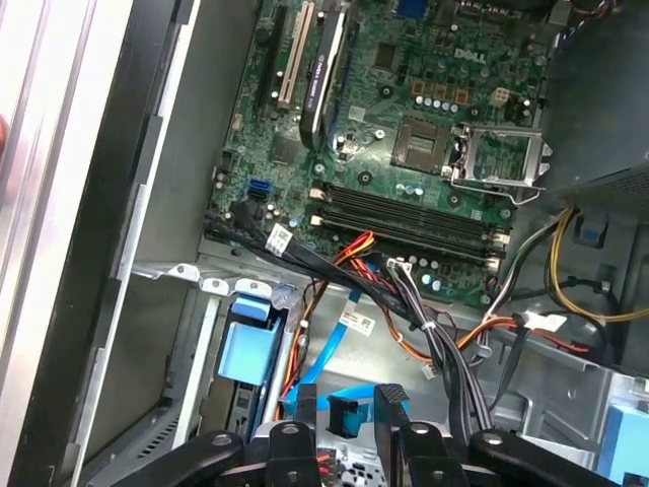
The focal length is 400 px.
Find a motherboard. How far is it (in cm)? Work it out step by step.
Location: (366, 95)
Edges: (240, 87), (540, 169)
Span in the image = √((540 - 240)² + (169 - 87)²) = 311 px
Actual span ≈ 24.9 cm
Depth = focal length · actual span / span in the image = 400 · 24.9 / 311 = 32.0 cm
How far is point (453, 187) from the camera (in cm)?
33.1
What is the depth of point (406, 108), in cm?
33.4
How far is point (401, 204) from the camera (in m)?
0.324
